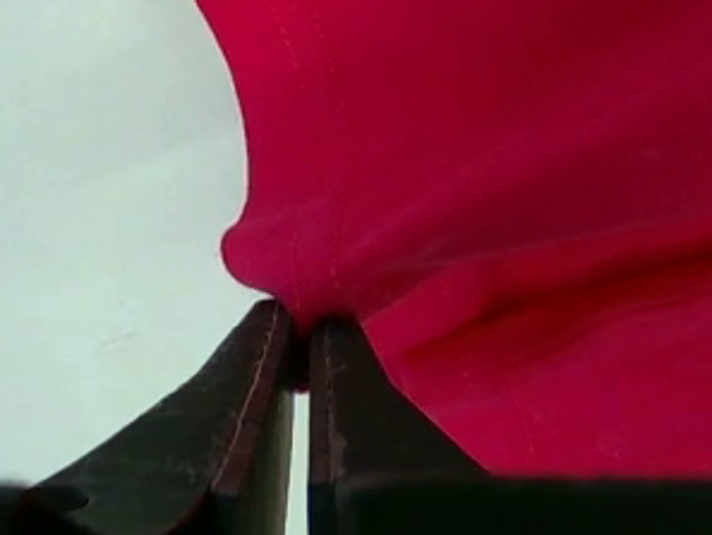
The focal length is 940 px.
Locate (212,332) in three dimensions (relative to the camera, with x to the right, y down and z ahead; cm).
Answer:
(-3.9, 1.7, 25.7)

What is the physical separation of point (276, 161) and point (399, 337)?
0.161 feet

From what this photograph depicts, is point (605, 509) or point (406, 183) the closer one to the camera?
point (605, 509)

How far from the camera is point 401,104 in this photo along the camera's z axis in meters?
0.196

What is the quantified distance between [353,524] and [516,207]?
0.169 meters

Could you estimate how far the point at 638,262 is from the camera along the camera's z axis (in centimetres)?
20.4

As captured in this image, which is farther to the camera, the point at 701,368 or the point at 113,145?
the point at 113,145

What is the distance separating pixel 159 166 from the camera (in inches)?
9.26

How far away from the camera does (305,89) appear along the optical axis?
19.8cm

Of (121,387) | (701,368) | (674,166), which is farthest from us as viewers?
(121,387)

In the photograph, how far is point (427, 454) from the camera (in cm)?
8.8

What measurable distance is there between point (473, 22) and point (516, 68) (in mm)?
13

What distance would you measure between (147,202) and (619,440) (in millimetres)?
130

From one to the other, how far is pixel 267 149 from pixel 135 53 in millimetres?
44

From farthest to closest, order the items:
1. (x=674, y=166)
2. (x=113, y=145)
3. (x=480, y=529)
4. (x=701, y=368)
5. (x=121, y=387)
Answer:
(x=121, y=387), (x=113, y=145), (x=701, y=368), (x=674, y=166), (x=480, y=529)

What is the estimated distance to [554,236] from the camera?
0.656 ft

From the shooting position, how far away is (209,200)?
9.31 inches

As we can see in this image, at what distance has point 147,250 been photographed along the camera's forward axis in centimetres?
24.9

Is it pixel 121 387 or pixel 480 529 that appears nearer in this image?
pixel 480 529

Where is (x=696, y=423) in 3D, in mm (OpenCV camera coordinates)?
(77, 35, 215)

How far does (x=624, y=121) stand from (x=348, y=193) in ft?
0.196

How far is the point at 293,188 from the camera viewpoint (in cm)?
20.9

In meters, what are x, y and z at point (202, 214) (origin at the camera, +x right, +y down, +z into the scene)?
(-0.039, -0.014, 0.239)
